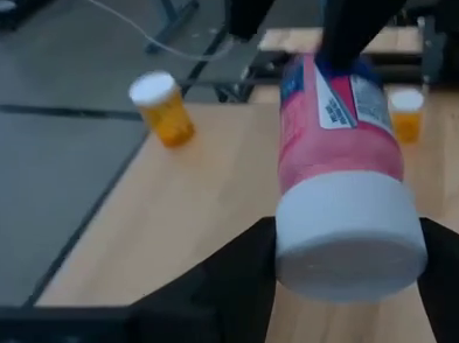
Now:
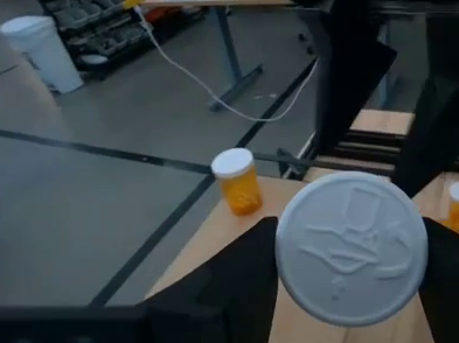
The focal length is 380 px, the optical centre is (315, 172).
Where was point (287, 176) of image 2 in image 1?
[227, 103]
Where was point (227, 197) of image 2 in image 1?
[156, 130]
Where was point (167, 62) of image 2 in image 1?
[87, 1]
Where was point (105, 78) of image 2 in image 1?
[18, 28]
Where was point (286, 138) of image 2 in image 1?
[232, 74]
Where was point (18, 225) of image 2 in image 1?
out of view
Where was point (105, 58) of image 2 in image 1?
[12, 3]
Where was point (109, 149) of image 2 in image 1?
[39, 107]
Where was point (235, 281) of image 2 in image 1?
on the gripper
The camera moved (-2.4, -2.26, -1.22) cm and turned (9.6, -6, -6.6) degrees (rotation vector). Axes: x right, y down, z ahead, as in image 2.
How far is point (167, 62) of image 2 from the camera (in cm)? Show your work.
In image 1: (87, 1)
Lens distortion: small
Corrected for the turn = (87, 1) rotated by (-9.6, 6, 6.6) degrees = (165, 59)
Disparity in y = 59 − 62 = -3 px, too small to triangulate
Depth ≈ 366.7 cm
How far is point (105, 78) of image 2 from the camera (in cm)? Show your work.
In image 1: (18, 28)
Lens distortion: too large to triangulate
Depth ≈ 353.8 cm
